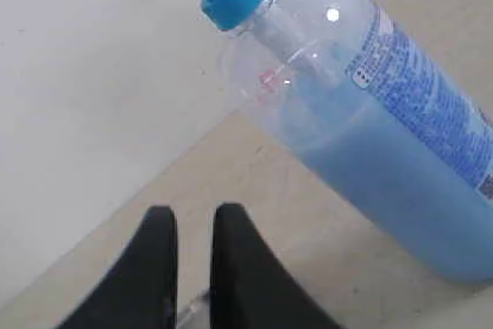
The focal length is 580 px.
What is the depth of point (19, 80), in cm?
72.3
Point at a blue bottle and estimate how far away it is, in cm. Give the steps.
Location: (322, 68)
Endpoints: (286, 145), (392, 21)
Apparent size = √((392 - 286)² + (145 - 21)²) = 163 px
Physical size ≈ 7.7 cm
Depth = focal length × physical size / apparent size = 580 × 7.7 / 163 = 27.4 cm
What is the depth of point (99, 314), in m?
0.08
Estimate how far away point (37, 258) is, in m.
0.89
